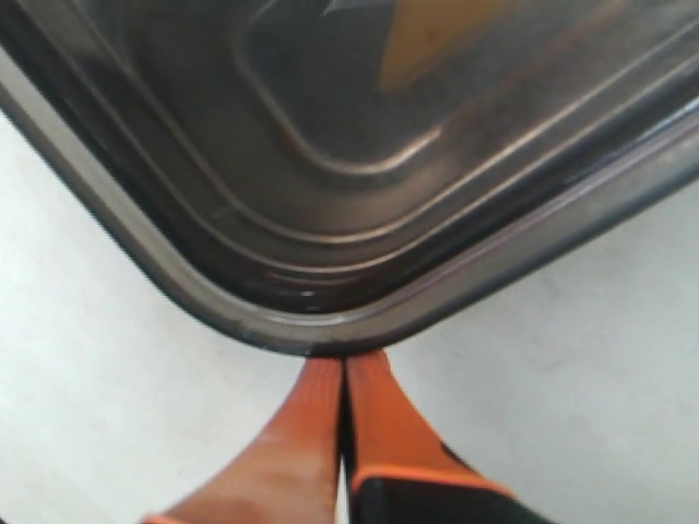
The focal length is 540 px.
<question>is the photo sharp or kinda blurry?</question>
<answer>kinda blurry and soft</answer>
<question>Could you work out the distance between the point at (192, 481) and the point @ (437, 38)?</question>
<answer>Approximately 18.3 centimeters</answer>
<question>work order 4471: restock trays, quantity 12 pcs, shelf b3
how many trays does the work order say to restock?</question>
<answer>12 pcs</answer>
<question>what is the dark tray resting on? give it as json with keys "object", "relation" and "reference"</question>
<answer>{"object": "dark tray", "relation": "on", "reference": "pale surface"}</answer>
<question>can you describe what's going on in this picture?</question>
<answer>a dark, shiny tray or shallow container with rounded corners sits on a pale surface, with a yellow-orange patch showing inside it. orange and black gripper fingers reach up from the bottom edge and meet the tray's near corner.</answer>
